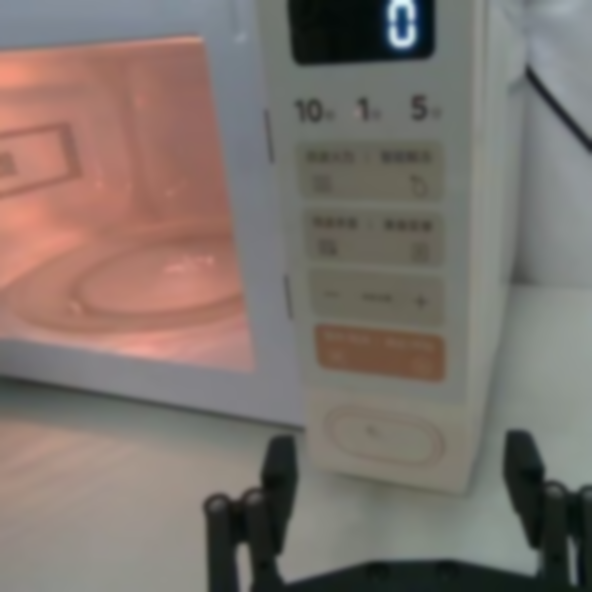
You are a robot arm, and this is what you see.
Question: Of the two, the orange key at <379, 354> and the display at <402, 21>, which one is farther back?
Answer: The orange key

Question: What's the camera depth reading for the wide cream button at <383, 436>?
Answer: 0.248 m

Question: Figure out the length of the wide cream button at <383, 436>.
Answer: 0.058 m

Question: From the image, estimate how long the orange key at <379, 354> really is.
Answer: 0.059 m

